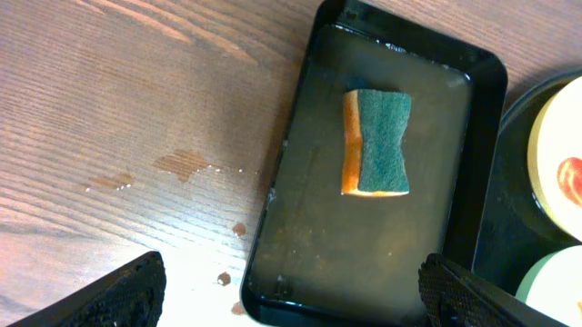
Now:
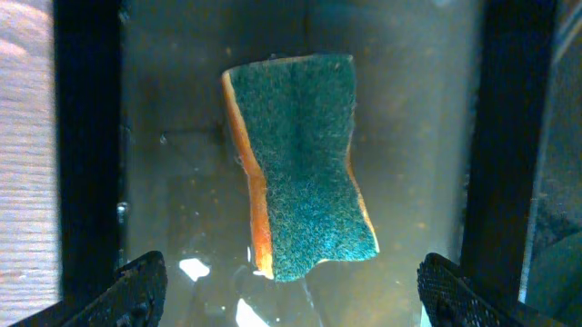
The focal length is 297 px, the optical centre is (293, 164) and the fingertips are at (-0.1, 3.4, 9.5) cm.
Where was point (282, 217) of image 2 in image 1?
[368, 159]
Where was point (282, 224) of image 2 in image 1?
[368, 162]
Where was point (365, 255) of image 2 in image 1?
[402, 189]
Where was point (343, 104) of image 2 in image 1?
[403, 115]
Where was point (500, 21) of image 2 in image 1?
[477, 104]
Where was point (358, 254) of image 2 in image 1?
[399, 188]
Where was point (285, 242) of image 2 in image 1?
[368, 171]
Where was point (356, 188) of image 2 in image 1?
[402, 156]
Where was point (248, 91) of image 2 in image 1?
[365, 99]
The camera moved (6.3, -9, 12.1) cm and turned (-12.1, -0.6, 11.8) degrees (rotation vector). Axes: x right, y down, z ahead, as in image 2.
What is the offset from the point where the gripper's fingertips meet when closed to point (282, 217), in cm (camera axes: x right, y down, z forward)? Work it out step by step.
Same point in image 1: (368, 159)
Lens distortion: small
With the camera's turn undone = (368, 159) rotated by (12.1, 0.6, -11.8) degrees = (364, 79)
Parallax in y = 79 - 217 = -138 px
Pixels from centre = 79 - 164 = -85 px
Depth = (focal length * move down - pixels from centre * move ahead) / parallax = (297 * (-9) - (-85) * 12.1) / (-138) = (-2673 - (-1028.5)) / (-138) = -1644.5 / (-138) = 11.9 cm
Right of the camera = (x - centre x) * depth / focal length = (282 - 293) * 11.9 / 297 = -0.4 cm
Down from the camera = (y - centre y) * depth / focal length = (217 - 164) * 11.9 / 297 = 2.1 cm
Offset = (right, down, depth) - fingertips = (-0.4, 2.1, 11.9) - (-0.1, 3.4, 9.5) = (-0.3, -1.3, 2.4) cm
Is that point where the fingertips would close? no
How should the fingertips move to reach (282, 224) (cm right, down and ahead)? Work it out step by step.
Same point in image 1: (368, 162)
Lens distortion: small
With the camera's turn undone = (368, 162) rotated by (12.1, 0.6, -11.8) degrees = (365, 82)
Parallax in y = 82 - 224 = -142 px
Pixels from centre = 82 - 164 = -82 px
Depth = (focal length * move down - pixels from centre * move ahead) / parallax = (297 * (-9) - (-82) * 12.1) / (-142) = (-2673 - (-992.2)) / (-142) = -1680.8 / (-142) = 11.8 cm
Right of the camera = (x - centre x) * depth / focal length = (282 - 293) * 11.8 / 297 = -0.4 cm
Down from the camera = (y - centre y) * depth / focal length = (224 - 164) * 11.8 / 297 = 2.4 cm
Offset = (right, down, depth) - fingertips = (-0.4, 2.4, 11.8) - (-0.1, 3.4, 9.5) = (-0.3, -1.0, 2.3) cm
Is that point where the fingertips would close? no
